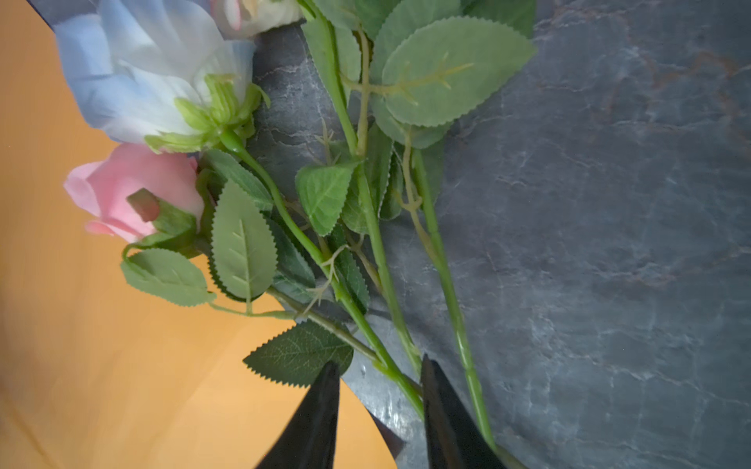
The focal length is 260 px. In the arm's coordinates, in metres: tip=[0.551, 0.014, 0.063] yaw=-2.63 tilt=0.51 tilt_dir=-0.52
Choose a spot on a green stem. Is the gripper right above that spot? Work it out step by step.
Green stem: pixel (457, 323)
Spot straight below the gripper: (398, 327)
Error right in the image ≈ 0.029 m
Error up in the image ≈ 0.004 m
Image right, in the arm's axes = (cos(yaw), sin(yaw)) = (cos(-2.63), sin(-2.63)) = (-0.872, -0.490)
Image up, in the arm's axes = (-sin(yaw), cos(yaw)) = (0.490, -0.872)
Move = error right · image right + error up · image up = 0.029 · (-0.872, -0.490) + 0.004 · (0.490, -0.872) = (-0.023, -0.018) m
New position = tip + move = (0.551, 0.014) + (-0.023, -0.018) = (0.528, -0.004) m
Distance to move = √((-0.023)² + (-0.018)²) = 0.029 m
Lined up (within 0.02 m)? 0.029 ≥ 0.02, so no
